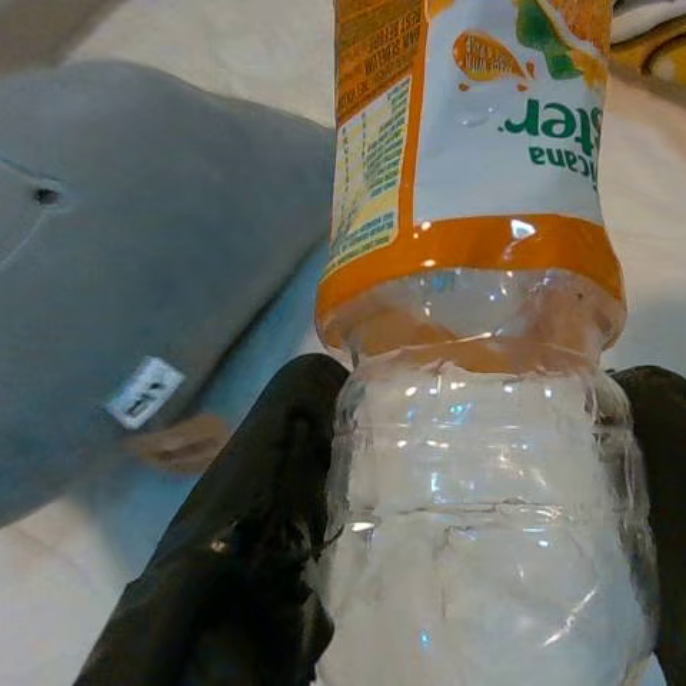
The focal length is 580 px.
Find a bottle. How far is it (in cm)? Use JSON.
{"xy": [449, 553], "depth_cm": 6.6}
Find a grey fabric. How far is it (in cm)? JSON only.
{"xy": [150, 206], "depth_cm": 24.9}
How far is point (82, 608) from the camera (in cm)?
26.6
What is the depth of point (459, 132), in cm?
8.1
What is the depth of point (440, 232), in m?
0.076
